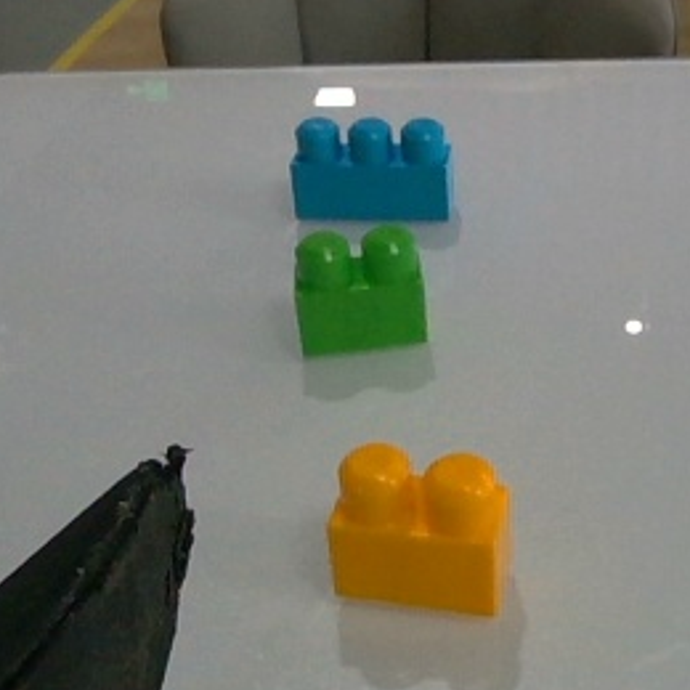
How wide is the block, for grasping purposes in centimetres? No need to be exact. 7 cm
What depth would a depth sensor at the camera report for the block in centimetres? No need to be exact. 38 cm
